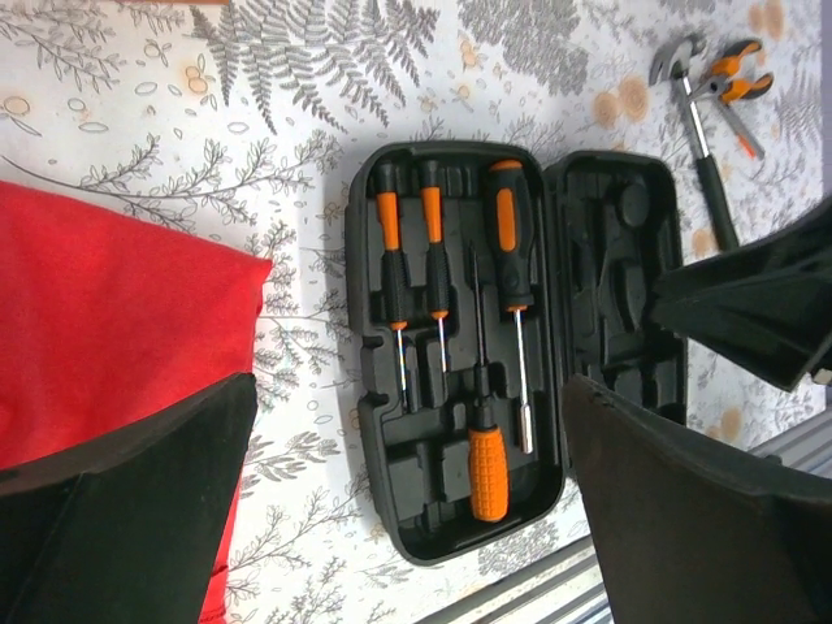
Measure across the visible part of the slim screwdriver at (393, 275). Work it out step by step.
True size ≈ 14.0 cm
Endpoints: (386, 162), (403, 407)
Size in the image = √((403 - 386)² + (407 - 162)²) = 246 px
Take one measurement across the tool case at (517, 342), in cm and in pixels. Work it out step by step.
True size ≈ 25.3 cm
Endpoints: (507, 145), (527, 524)
Size in the image = √((527 - 507)² + (524 - 145)²) = 380 px
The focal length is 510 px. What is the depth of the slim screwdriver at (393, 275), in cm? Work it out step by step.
Depth = focal length · true size / size in the image = 510 · 14.0 / 246 = 29.0 cm
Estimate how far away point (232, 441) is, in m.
0.130
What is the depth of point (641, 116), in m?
0.442
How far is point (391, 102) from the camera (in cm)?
31.4
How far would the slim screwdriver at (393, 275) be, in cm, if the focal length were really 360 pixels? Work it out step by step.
Depth = focal length · true size / size in the image = 360 · 14.0 / 246 = 20.5 cm
